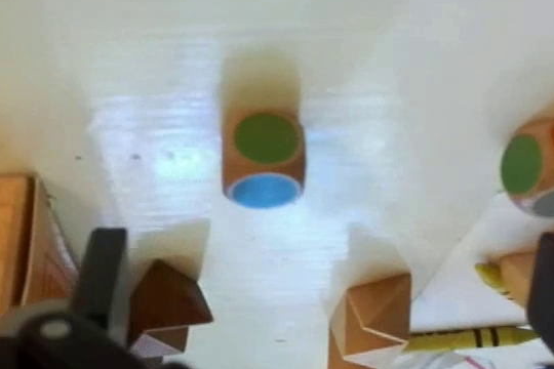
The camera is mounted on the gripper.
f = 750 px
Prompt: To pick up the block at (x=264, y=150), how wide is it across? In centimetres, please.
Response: approx. 2.0 centimetres

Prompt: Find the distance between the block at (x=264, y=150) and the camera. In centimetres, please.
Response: approx. 18.2 centimetres

